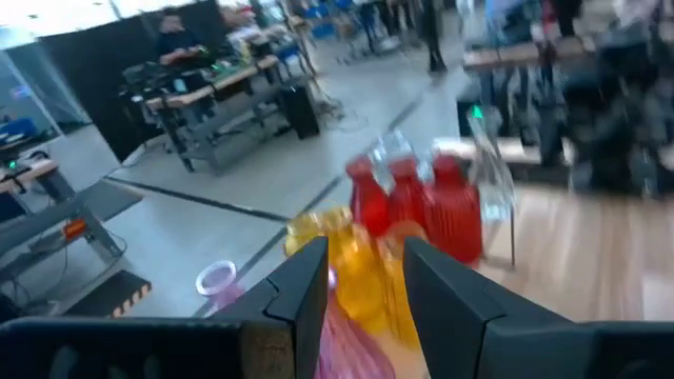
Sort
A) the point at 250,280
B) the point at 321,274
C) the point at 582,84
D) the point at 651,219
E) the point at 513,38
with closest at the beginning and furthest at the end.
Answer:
the point at 321,274, the point at 582,84, the point at 651,219, the point at 513,38, the point at 250,280

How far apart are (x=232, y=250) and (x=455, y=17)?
586.9cm

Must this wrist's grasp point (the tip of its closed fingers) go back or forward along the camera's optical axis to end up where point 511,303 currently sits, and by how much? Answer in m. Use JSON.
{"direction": "back", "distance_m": 0.045}

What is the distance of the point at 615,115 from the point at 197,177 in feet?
12.74

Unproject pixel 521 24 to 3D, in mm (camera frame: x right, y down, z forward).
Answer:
(821, -753, 1517)

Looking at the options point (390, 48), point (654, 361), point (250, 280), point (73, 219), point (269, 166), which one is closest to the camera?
point (654, 361)

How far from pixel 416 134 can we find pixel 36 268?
11.512 ft

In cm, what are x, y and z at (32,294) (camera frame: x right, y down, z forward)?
(-233.0, 77.4, 256.1)

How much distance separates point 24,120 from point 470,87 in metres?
5.35

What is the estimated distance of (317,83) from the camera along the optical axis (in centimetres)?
530.5

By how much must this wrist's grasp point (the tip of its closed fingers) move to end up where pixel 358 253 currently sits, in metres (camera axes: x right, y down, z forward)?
(0.007, 0.036, 0.198)

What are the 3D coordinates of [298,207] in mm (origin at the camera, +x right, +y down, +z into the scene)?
(-316, 121, 2663)

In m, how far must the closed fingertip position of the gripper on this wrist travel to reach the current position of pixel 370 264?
0.20

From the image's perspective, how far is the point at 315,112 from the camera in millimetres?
3815

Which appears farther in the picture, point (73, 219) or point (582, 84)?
point (73, 219)

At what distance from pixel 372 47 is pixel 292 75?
8.157ft

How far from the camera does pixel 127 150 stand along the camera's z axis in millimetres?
4607

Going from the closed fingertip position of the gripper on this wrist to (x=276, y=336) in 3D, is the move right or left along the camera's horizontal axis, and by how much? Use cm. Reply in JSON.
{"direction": "left", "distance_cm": 1.9}

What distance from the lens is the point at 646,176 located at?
23.05 inches

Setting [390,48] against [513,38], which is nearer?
[513,38]

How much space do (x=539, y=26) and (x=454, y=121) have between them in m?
1.73

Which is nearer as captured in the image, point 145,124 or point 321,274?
point 321,274

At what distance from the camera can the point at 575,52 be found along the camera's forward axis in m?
1.37

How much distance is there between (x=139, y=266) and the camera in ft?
8.37

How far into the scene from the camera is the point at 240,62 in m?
3.72

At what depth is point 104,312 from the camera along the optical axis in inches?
85.41

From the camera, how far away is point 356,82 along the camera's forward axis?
5210mm
